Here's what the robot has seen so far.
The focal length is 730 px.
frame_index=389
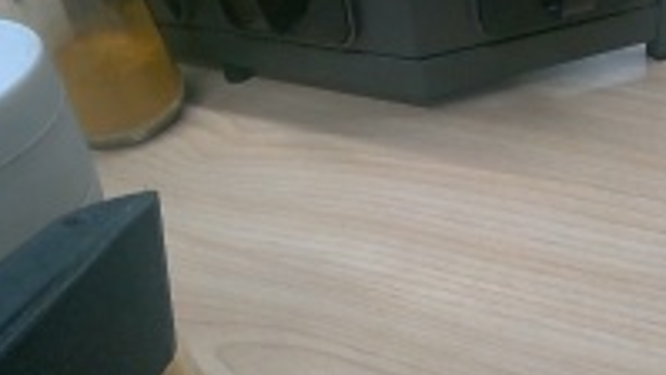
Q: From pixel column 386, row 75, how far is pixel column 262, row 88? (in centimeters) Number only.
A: 9.3
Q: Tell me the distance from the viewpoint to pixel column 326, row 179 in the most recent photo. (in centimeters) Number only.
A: 35.3
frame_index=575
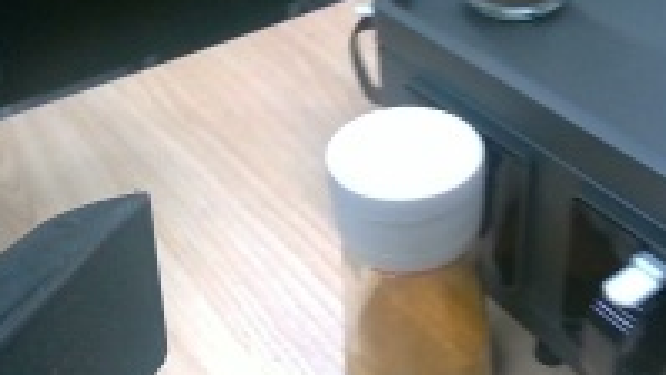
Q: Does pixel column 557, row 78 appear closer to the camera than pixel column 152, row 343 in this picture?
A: No
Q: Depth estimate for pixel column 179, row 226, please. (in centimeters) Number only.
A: 47.3
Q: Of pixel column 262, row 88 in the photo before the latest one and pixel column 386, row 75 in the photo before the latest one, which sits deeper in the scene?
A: pixel column 262, row 88 in the photo before the latest one
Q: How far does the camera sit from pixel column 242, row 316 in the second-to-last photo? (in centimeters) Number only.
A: 28.8
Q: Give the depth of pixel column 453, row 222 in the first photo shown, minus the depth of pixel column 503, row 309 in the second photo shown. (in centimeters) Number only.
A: -5.7
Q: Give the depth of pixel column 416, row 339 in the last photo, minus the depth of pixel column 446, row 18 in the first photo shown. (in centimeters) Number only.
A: -5.1
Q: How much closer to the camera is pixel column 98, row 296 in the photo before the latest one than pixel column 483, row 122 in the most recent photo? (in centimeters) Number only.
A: 23.2
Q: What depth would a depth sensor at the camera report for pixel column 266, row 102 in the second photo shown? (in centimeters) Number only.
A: 58.3
